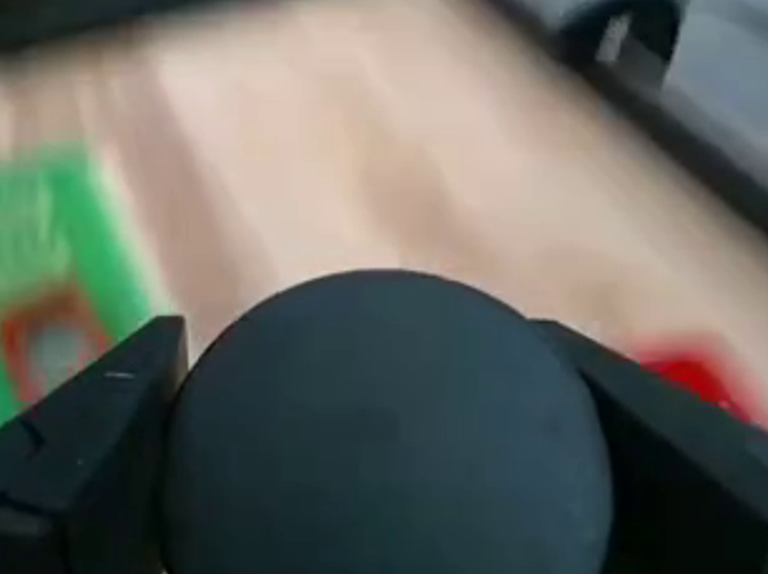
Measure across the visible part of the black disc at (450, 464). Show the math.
Physical size ≈ 4.1 cm
Edge pixels: (166, 467), (605, 463)
Size in the image = sqrt((605 - 166)^2 + (467 - 463)^2) = 439 px
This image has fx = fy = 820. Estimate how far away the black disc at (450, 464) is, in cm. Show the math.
Distance = focal length * physical size / size in the image = 820 * 4.1 / 439 = 7.7 cm
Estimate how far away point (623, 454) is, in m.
0.077
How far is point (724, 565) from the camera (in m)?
0.063
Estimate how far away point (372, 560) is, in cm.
7.2
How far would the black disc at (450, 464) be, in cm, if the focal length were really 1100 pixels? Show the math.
Distance = focal length * physical size / size in the image = 1100 * 4.1 / 439 = 10.3 cm
